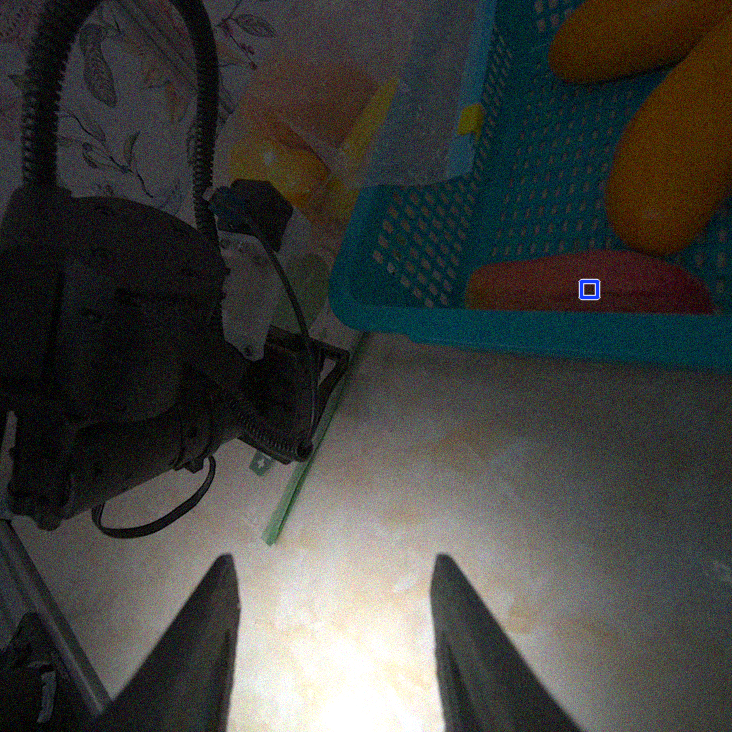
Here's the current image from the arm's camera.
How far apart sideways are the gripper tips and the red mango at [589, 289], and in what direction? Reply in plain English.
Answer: The left-right offset of the red mango at [589, 289] with respect to the end effector is 127 mm right.
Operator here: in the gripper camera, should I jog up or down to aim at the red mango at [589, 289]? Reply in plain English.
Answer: In image space, the end effector points at the red mango at [589, 289] after moving up.
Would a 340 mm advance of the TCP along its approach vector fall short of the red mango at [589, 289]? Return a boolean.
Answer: False
